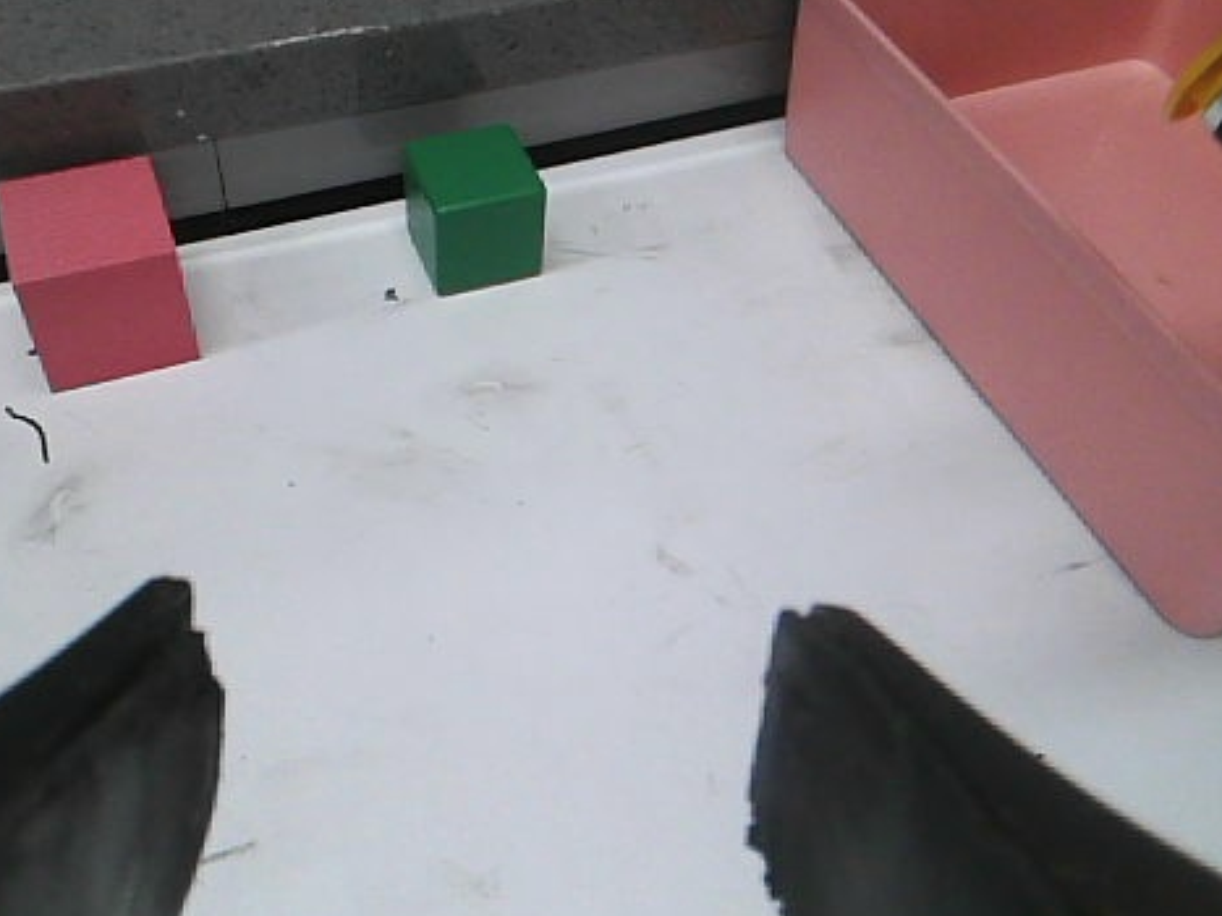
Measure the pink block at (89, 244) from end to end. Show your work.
Real size ≈ 8.2 cm
Endpoints: (73, 170), (118, 374)
Apparent size = √((118 - 73)² + (374 - 170)²) = 209 px
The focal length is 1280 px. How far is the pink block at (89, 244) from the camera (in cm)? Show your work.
Distance from the camera = focal length · real size / apparent size = 1280 · 8.2 / 209 = 50.2 cm
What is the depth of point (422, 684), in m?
0.428
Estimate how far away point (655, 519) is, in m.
0.478
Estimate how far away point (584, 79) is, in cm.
59.2
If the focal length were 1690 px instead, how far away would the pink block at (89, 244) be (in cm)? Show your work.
Distance from the camera = focal length · real size / apparent size = 1690 · 8.2 / 209 = 66.3 cm
